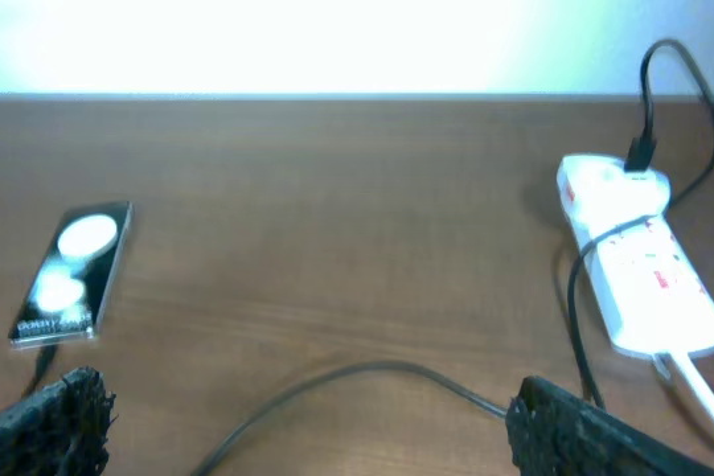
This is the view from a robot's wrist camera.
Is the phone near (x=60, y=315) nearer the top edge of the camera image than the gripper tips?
yes
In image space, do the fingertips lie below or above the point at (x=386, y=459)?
above
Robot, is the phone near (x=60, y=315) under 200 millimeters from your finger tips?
no
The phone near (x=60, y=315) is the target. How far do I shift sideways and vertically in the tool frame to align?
left: 207 millimeters and down: 130 millimeters
